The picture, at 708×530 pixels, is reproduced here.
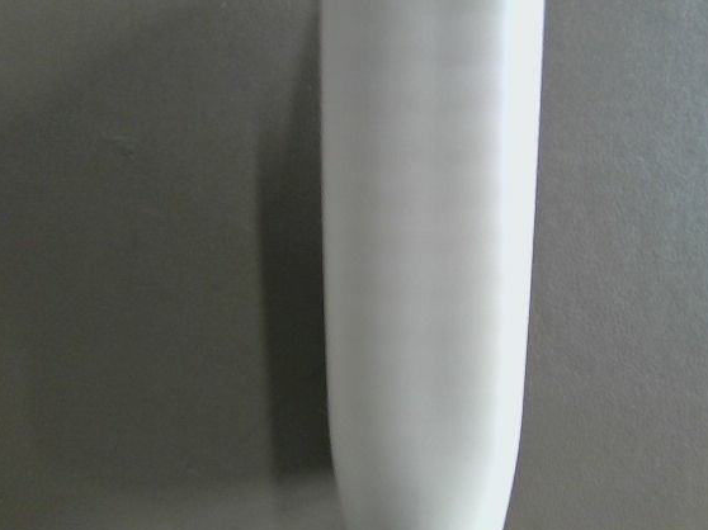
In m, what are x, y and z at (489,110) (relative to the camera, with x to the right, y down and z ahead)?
(0.024, -0.028, 0.105)

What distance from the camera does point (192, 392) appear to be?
0.172 m

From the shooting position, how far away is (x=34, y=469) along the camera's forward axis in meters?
0.172

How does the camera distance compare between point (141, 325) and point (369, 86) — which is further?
point (141, 325)

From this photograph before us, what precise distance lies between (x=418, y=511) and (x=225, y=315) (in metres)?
0.088

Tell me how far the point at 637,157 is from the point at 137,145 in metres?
0.145

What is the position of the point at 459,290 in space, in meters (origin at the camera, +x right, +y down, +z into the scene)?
(0.019, 0.005, 0.105)

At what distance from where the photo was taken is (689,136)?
0.171 metres

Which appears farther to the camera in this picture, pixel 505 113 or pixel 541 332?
pixel 541 332

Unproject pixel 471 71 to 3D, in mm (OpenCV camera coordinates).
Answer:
(21, -34, 103)

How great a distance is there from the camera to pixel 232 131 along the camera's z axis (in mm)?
169

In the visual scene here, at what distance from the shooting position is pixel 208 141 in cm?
16.9

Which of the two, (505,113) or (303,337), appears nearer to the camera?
(505,113)

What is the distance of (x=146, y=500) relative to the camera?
173mm

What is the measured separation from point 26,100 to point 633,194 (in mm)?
177

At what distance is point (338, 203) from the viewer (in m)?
0.111

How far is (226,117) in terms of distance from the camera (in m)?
0.169

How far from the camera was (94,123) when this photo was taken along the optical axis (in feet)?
0.552

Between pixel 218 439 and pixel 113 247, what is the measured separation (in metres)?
0.064

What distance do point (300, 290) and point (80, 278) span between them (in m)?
0.063

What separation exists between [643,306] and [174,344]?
13.9 cm
